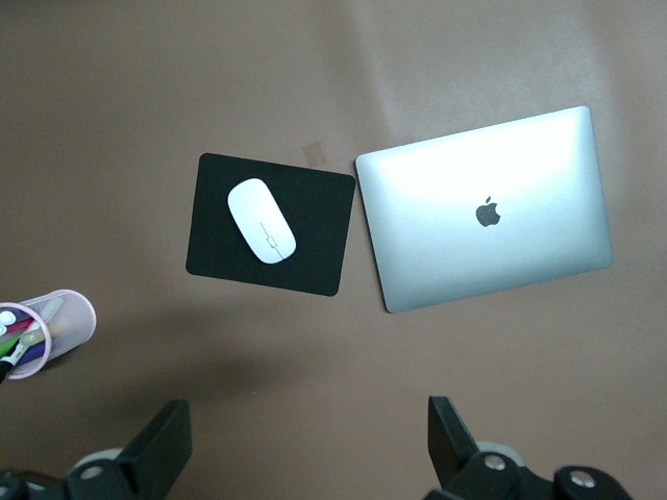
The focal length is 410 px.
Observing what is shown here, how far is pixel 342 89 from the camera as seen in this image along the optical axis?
0.512 m

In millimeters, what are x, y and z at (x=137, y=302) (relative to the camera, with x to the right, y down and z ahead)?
(-271, 65, 546)

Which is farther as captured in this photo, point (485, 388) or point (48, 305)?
point (485, 388)

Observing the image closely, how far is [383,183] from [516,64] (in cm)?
22.5

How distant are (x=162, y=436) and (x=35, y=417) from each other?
0.601 metres

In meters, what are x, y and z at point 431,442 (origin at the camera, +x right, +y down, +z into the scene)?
(0.034, 0.066, 0.142)

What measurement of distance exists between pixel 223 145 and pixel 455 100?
303mm

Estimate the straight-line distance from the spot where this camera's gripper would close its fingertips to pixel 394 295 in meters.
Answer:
0.378

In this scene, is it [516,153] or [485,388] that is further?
[485,388]

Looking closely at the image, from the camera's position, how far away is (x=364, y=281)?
0.537 meters

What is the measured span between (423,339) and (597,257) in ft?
0.817

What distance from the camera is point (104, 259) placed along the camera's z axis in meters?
0.541

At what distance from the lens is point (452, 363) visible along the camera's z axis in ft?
1.791

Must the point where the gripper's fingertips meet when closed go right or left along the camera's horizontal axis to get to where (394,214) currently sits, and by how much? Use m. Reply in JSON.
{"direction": "right", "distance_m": 0.084}

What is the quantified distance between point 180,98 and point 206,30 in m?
0.091

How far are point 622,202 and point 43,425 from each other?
0.847m

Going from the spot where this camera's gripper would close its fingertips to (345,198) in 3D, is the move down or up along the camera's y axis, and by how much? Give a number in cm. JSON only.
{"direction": "up", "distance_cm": 13.5}

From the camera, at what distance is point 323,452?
0.563 m

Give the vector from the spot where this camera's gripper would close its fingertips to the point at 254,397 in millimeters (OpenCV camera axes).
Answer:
(-103, 135, 392)

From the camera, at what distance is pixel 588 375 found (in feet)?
1.785

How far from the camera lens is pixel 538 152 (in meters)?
0.509

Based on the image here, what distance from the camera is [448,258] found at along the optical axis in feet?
1.720

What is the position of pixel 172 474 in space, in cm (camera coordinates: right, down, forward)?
(-5.5, 7.3, 13.4)

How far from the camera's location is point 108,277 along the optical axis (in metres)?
0.543
